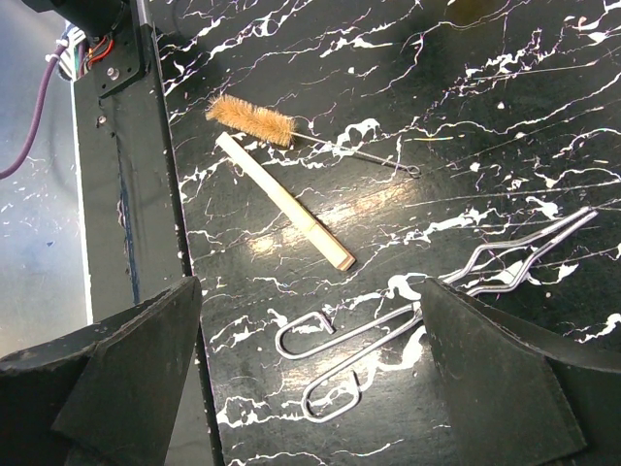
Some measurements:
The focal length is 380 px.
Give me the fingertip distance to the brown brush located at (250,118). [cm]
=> Around 23.2 cm
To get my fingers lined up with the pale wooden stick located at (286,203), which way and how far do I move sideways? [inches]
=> Left 0.8 in
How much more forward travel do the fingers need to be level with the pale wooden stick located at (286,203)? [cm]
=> Around 14.0 cm
